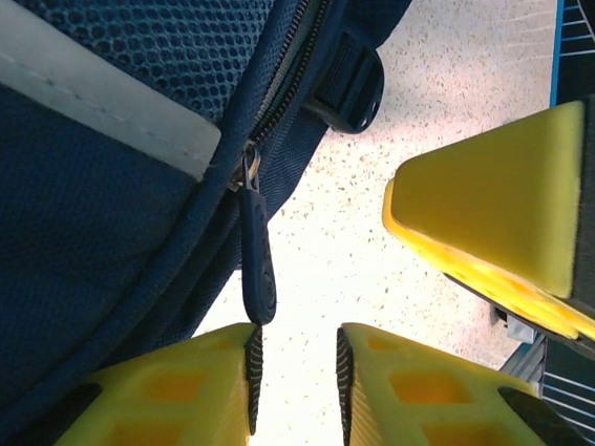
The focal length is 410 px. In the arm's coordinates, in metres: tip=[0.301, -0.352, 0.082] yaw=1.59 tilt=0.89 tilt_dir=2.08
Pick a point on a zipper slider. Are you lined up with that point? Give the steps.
Zipper slider: pixel (252, 289)
Going straight down, the gripper lands at: (155, 281)
Error right in the picture ~ -0.013 m (measured in the arm's xy plane; from this camera angle, the point appears right of the landing spot)
Error up in the picture ~ 0.016 m
Picture right, in the arm's axes = (cos(yaw), sin(yaw)) = (cos(1.59), sin(1.59)) = (-0.019, 1.000)
Picture up, in the arm's axes = (-sin(yaw), cos(yaw)) = (-1.000, -0.019)
Move = error right * picture right + error up * picture up = -0.013 * (-0.019, 1.000) + 0.016 * (-1.000, -0.019) = (-0.016, -0.013) m
Goal = tip + move = (0.301, -0.352) + (-0.016, -0.013) = (0.285, -0.365) m
Length of the move = sqrt((-0.016)**2 + (-0.013)**2) = 0.021 m
Lined up (within 0.02 m)? 0.021 >= 0.02, so no
